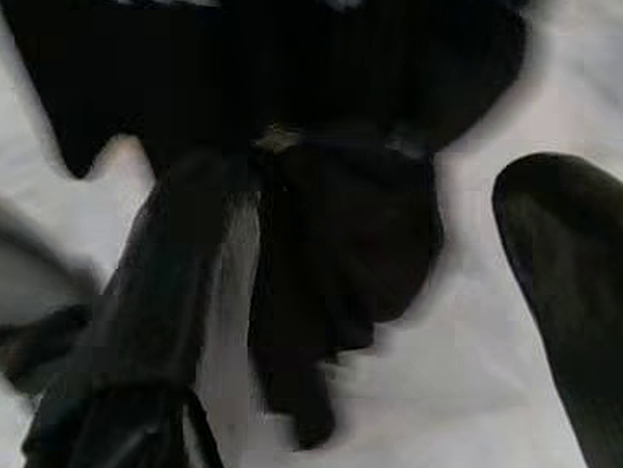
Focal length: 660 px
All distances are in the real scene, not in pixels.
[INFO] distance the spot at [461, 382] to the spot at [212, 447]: 81.4 centimeters.
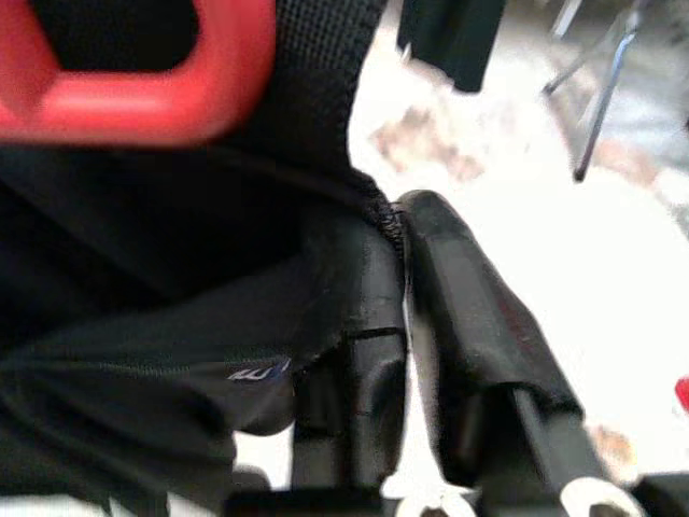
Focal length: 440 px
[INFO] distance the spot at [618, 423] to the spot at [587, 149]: 67.1 centimeters.
